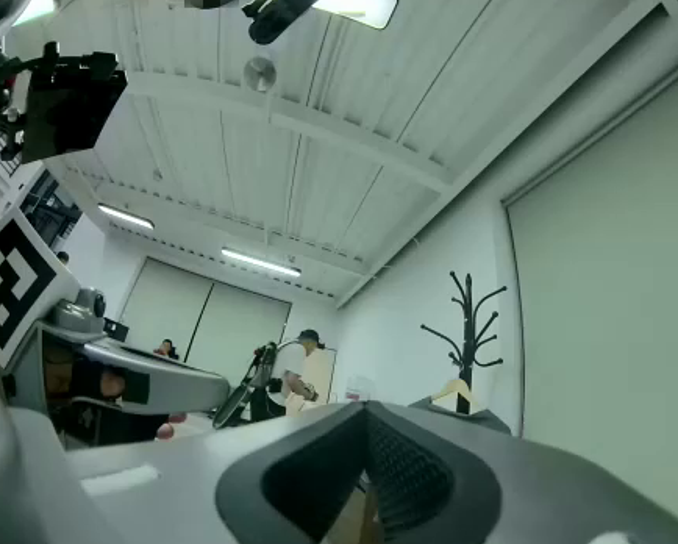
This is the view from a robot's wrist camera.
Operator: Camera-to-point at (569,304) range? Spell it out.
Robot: eighty-three centimetres
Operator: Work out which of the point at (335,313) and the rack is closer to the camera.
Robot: the rack
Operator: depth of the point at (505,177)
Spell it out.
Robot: one hundred thirty-three centimetres
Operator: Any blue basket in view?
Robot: no
